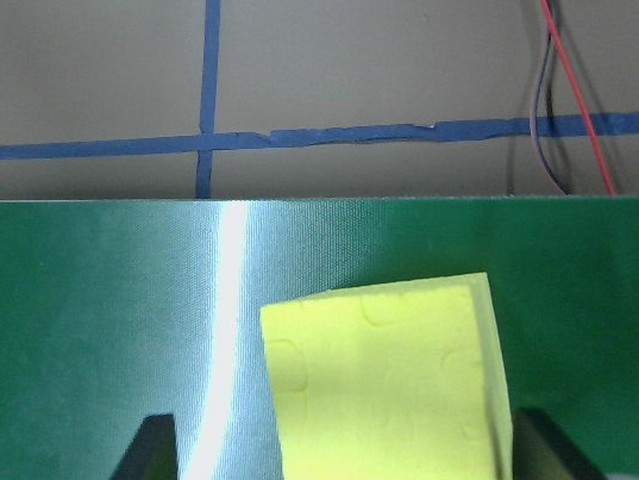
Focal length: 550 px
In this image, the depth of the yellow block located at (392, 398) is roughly 15 cm.
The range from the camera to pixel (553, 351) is 19 cm.
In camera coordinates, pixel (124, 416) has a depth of 25 cm.
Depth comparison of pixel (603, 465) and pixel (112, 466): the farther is pixel (112, 466).
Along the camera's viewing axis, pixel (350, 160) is 29 cm out.
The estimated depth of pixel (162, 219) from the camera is 25 cm.
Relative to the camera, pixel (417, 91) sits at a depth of 28 cm.
